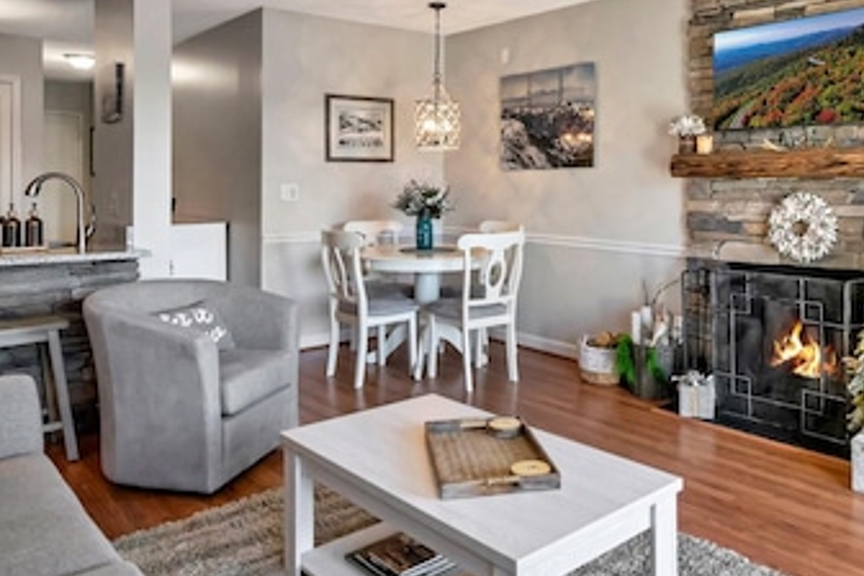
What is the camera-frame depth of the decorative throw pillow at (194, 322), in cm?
334.8
